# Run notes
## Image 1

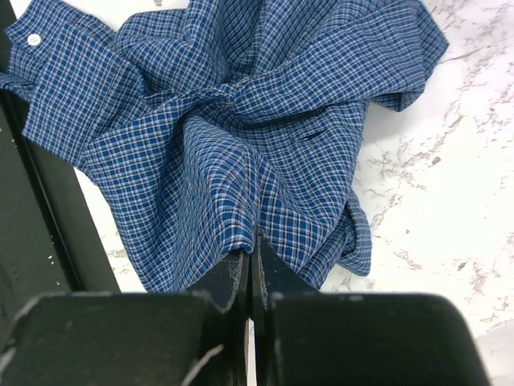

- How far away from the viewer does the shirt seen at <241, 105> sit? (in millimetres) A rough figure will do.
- ~254 millimeters
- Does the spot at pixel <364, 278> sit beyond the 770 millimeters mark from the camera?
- no
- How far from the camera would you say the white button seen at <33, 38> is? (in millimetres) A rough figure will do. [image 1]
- ~310 millimeters
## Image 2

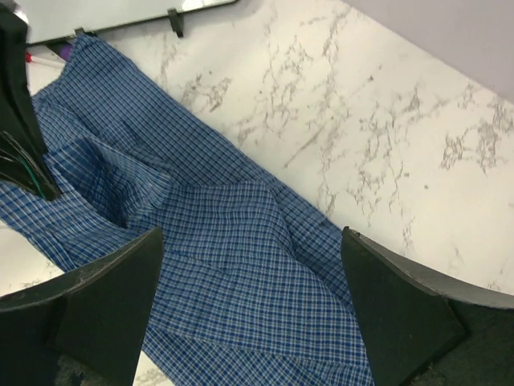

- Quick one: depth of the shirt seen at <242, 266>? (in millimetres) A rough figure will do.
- ~347 millimeters
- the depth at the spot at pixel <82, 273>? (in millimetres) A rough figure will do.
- ~92 millimeters
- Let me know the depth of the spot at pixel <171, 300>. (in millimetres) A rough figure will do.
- ~339 millimeters
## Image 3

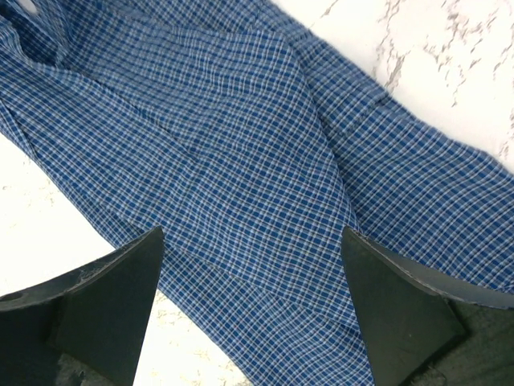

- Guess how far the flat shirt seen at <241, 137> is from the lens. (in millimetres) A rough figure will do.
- ~235 millimeters
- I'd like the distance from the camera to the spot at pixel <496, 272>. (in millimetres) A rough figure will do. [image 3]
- ~225 millimeters
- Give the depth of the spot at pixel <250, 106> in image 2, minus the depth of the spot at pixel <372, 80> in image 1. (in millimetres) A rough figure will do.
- 177 millimeters
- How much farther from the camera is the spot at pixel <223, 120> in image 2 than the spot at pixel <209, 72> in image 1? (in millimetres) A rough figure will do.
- 173 millimeters
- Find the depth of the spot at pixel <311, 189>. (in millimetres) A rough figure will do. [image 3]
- ~224 millimeters
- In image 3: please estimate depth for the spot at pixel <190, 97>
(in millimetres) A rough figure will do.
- ~257 millimeters
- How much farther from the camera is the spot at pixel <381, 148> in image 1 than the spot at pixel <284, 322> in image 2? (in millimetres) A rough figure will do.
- 51 millimeters
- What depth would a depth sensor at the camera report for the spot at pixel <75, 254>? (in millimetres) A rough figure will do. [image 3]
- ~310 millimeters
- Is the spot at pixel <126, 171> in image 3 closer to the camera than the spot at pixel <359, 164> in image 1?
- yes
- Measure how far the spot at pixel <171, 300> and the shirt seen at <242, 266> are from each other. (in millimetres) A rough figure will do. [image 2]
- ~85 millimeters
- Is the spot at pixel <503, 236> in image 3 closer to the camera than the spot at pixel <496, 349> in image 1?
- yes
